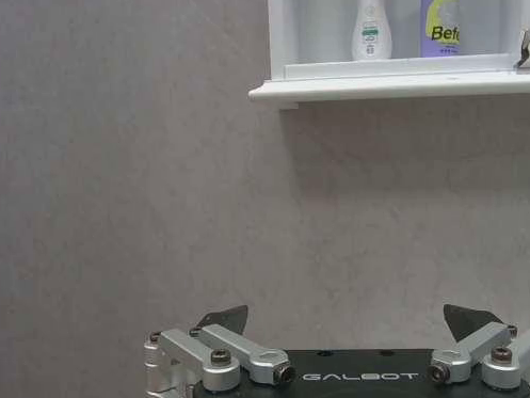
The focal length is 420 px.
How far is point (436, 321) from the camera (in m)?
0.620
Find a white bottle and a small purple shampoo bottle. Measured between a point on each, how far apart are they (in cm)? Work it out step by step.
White bottle: pixel (371, 43), depth: about 50.7 cm
Small purple shampoo bottle: pixel (440, 2), depth: about 47.8 cm
Difference across the image: about 8.5 cm
Depth difference = 50.7 - 47.8 = 2.9 cm
Distance = sqrt(difference across the image^2 + depth difference^2) = sqrt(8.5^2 + 2.9^2) = 9.0 cm
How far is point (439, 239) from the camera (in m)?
0.597
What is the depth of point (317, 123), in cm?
59.6
